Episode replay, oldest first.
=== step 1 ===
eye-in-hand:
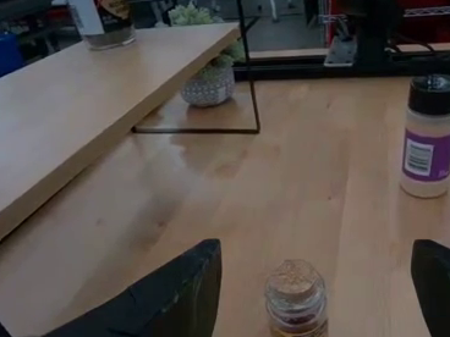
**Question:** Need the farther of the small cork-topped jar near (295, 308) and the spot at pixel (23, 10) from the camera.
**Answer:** The spot at pixel (23, 10)

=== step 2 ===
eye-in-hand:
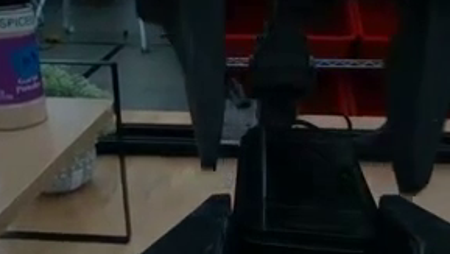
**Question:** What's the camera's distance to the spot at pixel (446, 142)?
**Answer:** 27.0 inches

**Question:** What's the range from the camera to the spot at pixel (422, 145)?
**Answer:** 5.1 inches

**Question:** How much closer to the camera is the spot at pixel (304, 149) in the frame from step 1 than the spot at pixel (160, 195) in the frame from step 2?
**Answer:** 3.9 inches

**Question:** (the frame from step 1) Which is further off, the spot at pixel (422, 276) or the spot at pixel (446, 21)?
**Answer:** The spot at pixel (446, 21)

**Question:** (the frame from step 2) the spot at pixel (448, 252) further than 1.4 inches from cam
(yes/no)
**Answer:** Yes

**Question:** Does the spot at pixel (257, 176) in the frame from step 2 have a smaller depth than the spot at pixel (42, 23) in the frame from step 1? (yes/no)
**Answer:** Yes

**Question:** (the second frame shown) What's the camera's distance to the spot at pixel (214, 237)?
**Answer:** 3.3 inches

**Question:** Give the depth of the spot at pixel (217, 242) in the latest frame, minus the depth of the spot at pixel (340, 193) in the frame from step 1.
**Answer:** -12.4 inches

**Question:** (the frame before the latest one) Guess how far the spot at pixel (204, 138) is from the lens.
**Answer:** 21.9 inches

